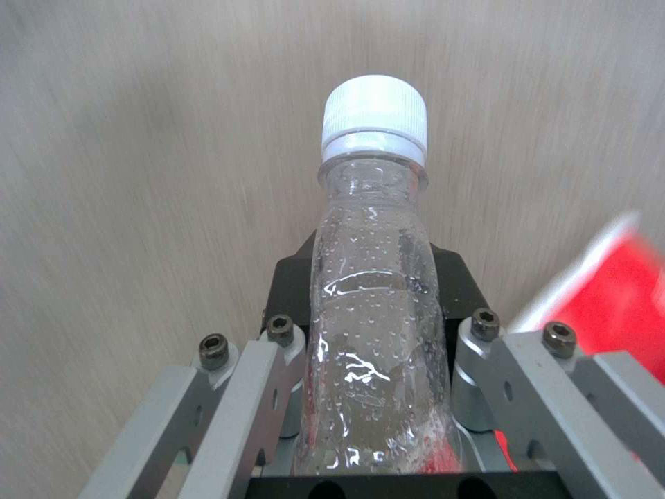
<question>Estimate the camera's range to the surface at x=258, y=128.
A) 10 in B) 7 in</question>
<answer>A</answer>
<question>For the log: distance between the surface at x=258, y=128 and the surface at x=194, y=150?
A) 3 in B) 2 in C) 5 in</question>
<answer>B</answer>
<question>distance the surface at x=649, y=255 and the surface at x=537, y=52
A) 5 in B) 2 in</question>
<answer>A</answer>
